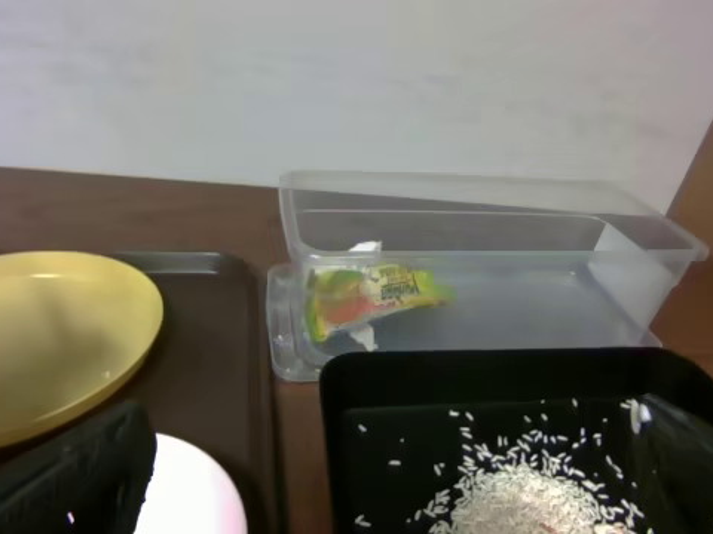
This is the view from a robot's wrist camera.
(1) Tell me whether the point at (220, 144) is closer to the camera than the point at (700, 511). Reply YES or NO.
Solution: NO
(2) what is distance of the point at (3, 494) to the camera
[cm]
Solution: 6.5 cm
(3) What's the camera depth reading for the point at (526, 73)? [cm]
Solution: 55.8 cm
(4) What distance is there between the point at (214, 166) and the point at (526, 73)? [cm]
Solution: 38.9 cm
